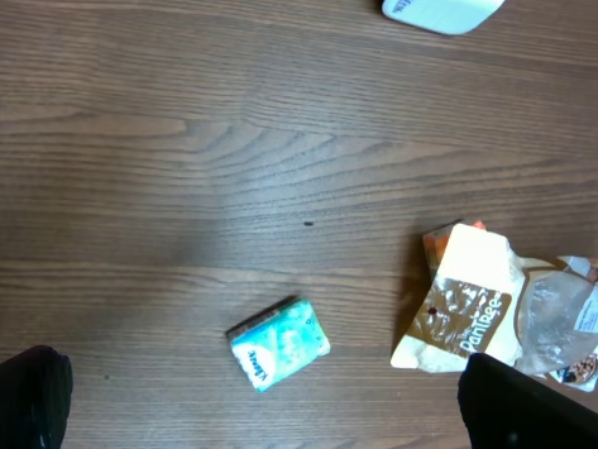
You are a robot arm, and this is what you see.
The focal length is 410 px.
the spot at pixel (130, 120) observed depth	12.9 inches
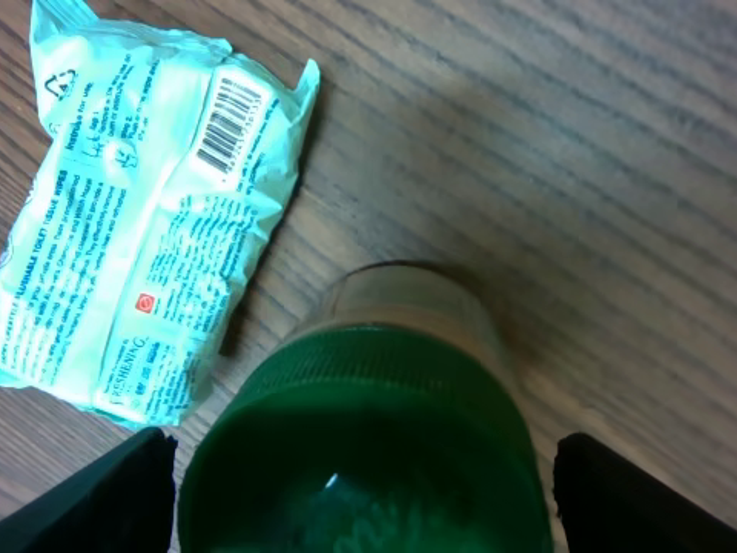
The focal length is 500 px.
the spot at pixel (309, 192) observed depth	6.3 inches
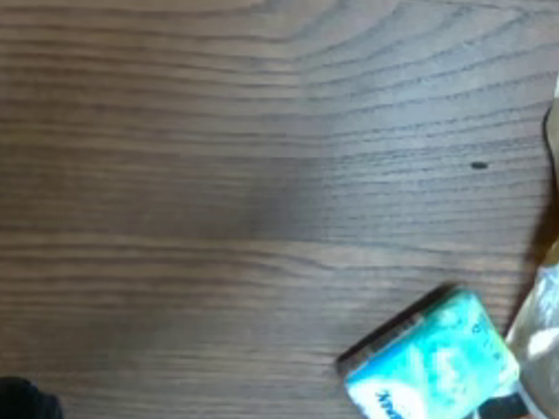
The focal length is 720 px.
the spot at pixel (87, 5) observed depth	13.7 inches
